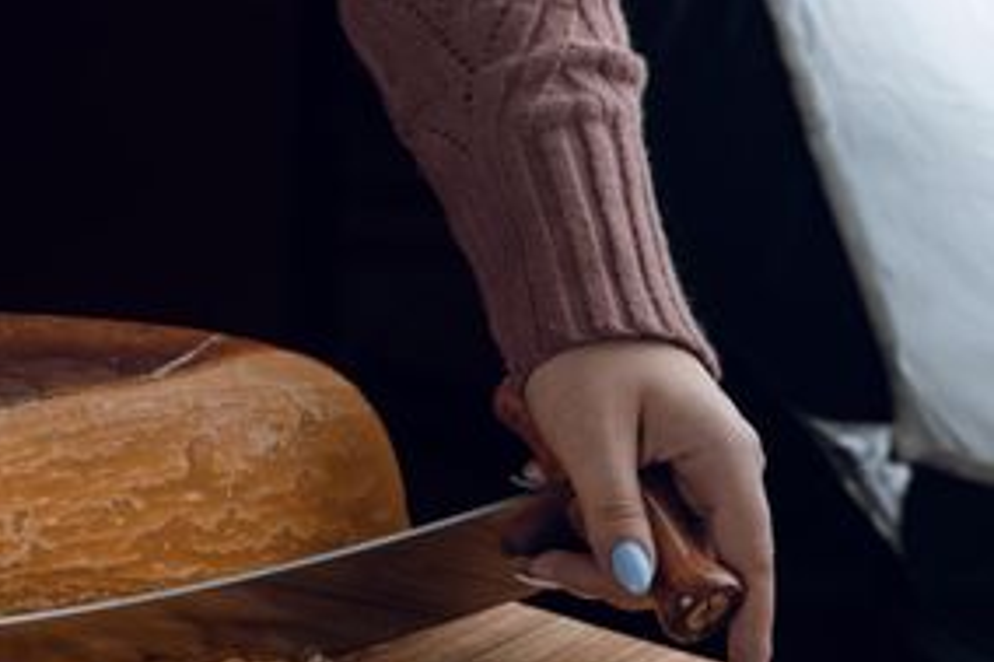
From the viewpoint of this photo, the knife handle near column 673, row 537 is 5.1 feet away.
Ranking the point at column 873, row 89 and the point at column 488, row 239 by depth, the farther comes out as the point at column 873, row 89.
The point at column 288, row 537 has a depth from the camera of 5.4 feet.
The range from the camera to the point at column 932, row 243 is 6.8 feet.
